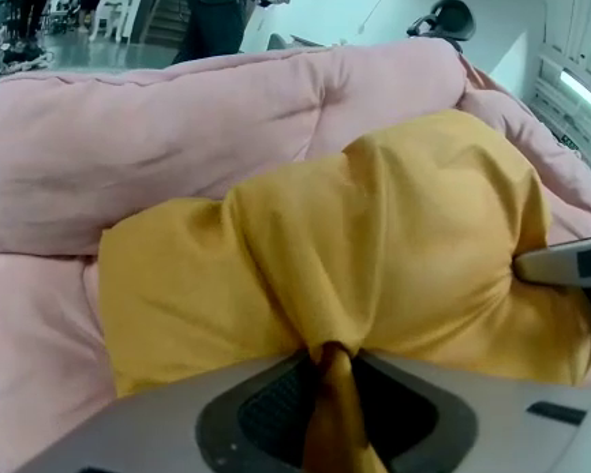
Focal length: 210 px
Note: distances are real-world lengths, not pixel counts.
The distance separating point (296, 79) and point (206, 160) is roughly 0.141 metres.
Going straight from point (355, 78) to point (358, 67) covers 0.020 metres.
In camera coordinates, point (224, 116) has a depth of 0.188 metres.
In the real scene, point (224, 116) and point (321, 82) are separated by 0.127 metres, point to point.
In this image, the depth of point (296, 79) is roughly 0.216 metres.
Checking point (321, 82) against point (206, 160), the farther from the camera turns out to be point (321, 82).
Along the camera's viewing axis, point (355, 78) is 0.223 metres out.
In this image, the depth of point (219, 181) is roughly 0.208 metres.
